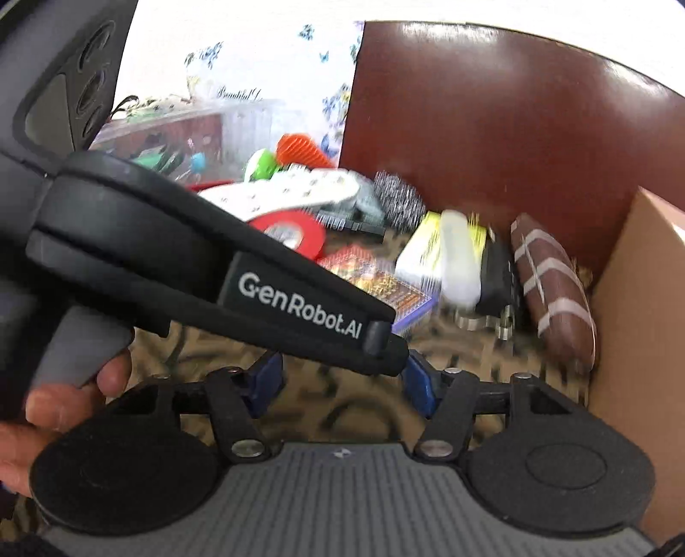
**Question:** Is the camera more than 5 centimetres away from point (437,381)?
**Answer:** Yes

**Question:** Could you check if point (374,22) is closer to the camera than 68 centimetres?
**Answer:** Yes

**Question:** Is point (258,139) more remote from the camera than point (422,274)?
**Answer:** Yes

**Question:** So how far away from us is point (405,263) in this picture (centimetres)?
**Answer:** Around 23.7 centimetres

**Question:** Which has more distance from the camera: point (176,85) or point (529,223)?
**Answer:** Point (176,85)

